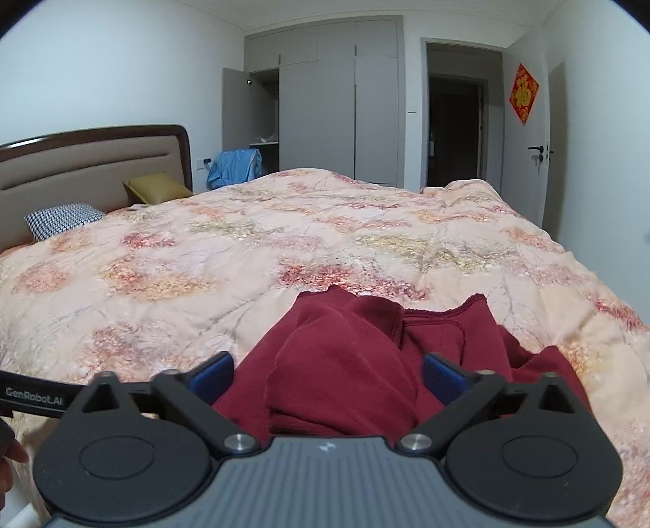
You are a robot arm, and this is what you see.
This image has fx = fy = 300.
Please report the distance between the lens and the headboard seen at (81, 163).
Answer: About 123cm.
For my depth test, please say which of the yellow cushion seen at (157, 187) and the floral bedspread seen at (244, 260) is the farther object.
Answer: The yellow cushion.
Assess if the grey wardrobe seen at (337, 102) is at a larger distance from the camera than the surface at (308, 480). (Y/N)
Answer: Y.
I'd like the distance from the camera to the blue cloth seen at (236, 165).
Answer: About 261cm.
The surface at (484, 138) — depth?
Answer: About 335cm.
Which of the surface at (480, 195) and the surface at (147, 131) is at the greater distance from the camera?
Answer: The surface at (147, 131).
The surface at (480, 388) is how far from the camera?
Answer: About 8cm.
